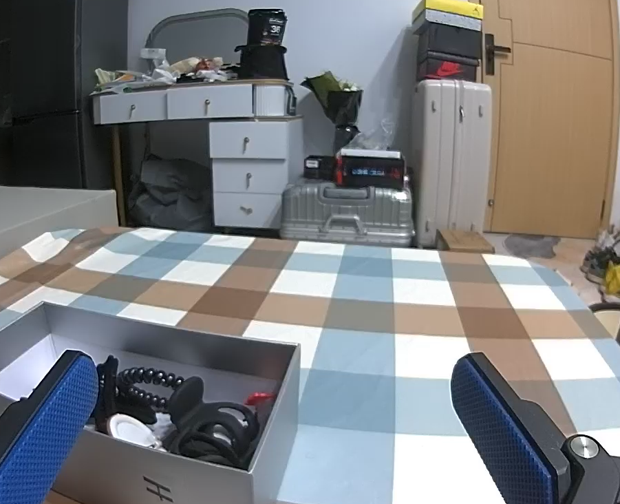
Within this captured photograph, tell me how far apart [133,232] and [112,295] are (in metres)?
0.209

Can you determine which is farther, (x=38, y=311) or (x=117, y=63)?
(x=117, y=63)

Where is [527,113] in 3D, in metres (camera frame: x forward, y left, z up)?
(1.895, -1.130, 0.691)

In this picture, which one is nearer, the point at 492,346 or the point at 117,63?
the point at 492,346

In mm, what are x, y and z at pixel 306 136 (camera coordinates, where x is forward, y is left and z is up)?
(2060, 13, 571)

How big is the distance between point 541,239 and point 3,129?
305.2cm

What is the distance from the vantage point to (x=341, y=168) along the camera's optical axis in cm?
145.6

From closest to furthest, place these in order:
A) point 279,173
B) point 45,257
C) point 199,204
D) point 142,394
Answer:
point 142,394, point 45,257, point 279,173, point 199,204

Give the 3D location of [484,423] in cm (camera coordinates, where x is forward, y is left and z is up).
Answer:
(8.2, -3.8, -3.7)

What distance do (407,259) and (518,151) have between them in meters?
1.808

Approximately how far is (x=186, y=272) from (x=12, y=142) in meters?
2.186

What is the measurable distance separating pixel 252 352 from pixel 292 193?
51.13 inches

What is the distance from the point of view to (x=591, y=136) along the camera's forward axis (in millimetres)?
1857

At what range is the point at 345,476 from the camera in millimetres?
209

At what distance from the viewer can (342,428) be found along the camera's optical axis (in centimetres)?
24.7

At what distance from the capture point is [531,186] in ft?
6.607

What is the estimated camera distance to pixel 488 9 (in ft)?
5.744

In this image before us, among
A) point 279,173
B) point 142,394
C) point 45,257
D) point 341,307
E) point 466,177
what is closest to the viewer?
point 142,394

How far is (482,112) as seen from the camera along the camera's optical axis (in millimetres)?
1475

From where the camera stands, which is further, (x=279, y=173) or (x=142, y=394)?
(x=279, y=173)

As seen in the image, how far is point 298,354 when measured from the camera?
21.7 cm

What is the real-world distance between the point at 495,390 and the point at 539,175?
2.278m

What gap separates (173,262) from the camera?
505 mm
